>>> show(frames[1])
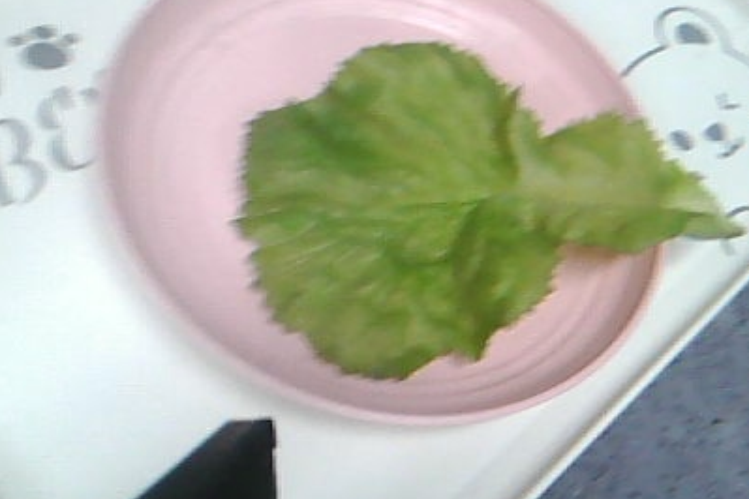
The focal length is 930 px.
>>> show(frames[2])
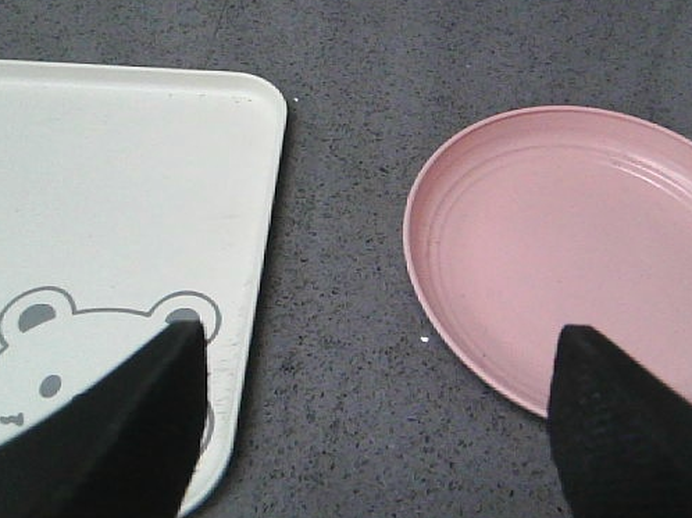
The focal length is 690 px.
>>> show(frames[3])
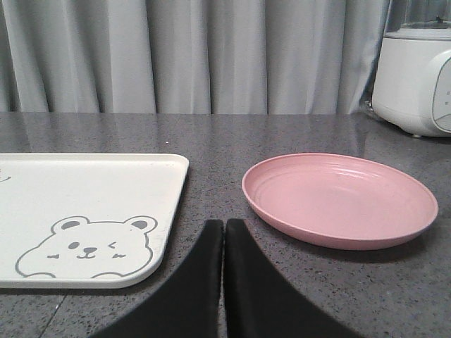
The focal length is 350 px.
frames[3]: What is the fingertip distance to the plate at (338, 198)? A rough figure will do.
31 cm
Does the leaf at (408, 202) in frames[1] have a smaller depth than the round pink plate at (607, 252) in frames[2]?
yes
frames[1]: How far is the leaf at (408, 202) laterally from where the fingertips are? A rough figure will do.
left 3 cm
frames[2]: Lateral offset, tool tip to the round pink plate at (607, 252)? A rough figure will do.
right 12 cm
